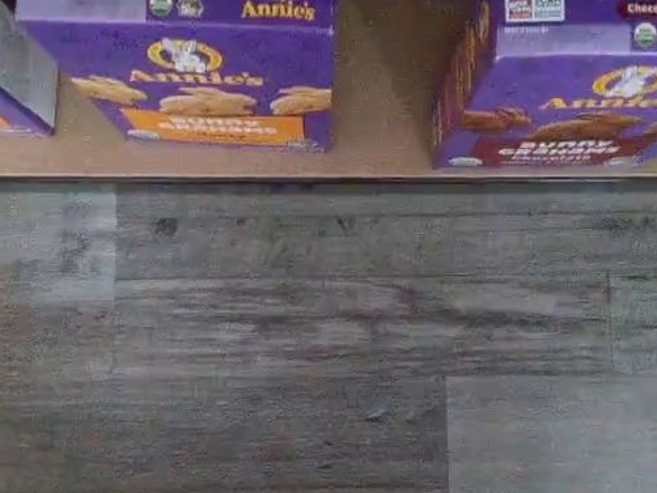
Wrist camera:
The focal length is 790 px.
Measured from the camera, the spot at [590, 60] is 0.346 m away.
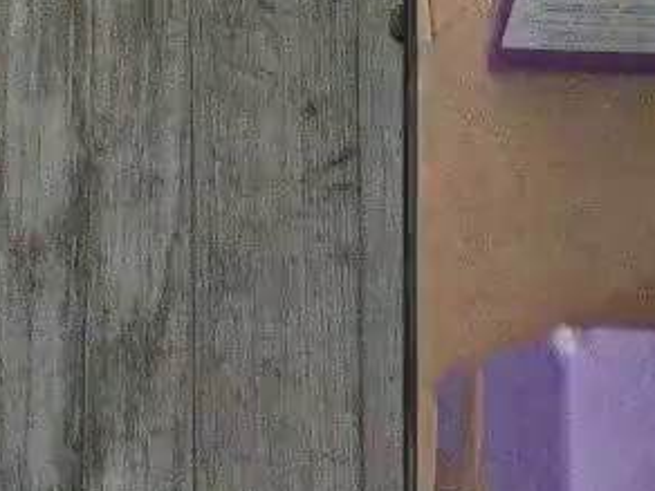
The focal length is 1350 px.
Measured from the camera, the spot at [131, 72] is 0.391 m away.
